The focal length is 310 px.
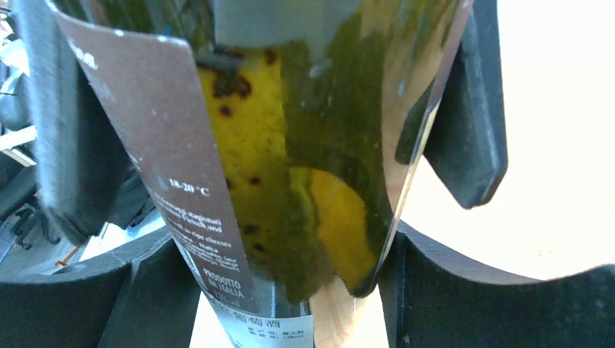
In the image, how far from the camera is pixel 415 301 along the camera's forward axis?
0.087 meters

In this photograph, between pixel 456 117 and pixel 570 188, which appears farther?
pixel 570 188

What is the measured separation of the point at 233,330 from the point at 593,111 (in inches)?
23.67

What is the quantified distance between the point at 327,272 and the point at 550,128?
0.552 metres

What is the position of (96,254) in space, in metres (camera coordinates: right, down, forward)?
(-0.491, 0.195, 0.728)

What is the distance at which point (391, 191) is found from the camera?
0.071 m

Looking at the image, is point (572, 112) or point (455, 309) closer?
point (455, 309)

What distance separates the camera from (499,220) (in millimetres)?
417

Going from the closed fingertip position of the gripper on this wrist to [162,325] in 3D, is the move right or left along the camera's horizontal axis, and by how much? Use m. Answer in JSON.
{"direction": "left", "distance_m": 0.036}

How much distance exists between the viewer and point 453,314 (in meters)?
0.065

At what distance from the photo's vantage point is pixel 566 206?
1.295 feet

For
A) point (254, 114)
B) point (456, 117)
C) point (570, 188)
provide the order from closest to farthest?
point (254, 114)
point (456, 117)
point (570, 188)

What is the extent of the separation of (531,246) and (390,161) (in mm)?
420

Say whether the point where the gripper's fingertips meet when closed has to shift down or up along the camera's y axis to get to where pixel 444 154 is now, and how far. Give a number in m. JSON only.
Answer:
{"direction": "up", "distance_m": 0.024}

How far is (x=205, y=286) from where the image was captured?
9.3 centimetres

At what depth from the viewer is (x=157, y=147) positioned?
0.189ft

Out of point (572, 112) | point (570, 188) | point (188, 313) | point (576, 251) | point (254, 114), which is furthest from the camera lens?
point (572, 112)

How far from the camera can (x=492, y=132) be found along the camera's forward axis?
6.5cm

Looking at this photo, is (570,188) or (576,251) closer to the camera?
(576,251)

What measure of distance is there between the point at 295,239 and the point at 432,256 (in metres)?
0.040

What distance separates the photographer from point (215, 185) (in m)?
0.061

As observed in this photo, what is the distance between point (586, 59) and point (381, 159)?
695mm

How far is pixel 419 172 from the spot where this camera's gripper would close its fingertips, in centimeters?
42.3

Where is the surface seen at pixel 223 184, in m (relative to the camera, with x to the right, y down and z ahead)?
(-0.016, 0.002, 0.061)

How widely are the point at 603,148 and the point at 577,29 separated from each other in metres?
0.316

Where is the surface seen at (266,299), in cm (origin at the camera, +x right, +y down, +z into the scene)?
(-1.1, 3.5, 8.6)

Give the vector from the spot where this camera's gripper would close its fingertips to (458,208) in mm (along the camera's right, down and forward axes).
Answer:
(230, 33, 303)
